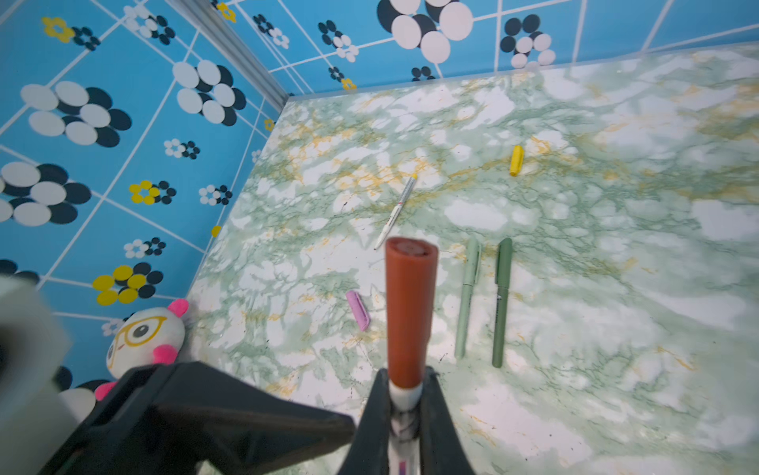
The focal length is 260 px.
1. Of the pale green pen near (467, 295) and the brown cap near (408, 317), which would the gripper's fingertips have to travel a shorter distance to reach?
the brown cap
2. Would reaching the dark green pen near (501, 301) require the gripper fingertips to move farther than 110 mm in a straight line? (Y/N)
Y
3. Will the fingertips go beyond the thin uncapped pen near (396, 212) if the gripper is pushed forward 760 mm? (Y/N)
Y
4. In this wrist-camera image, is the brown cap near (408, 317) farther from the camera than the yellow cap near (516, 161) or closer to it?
closer
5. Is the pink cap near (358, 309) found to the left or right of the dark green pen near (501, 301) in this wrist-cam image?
left
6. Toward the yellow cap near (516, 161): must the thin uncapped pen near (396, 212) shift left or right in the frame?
right
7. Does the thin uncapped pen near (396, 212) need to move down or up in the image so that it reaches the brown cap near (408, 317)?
down
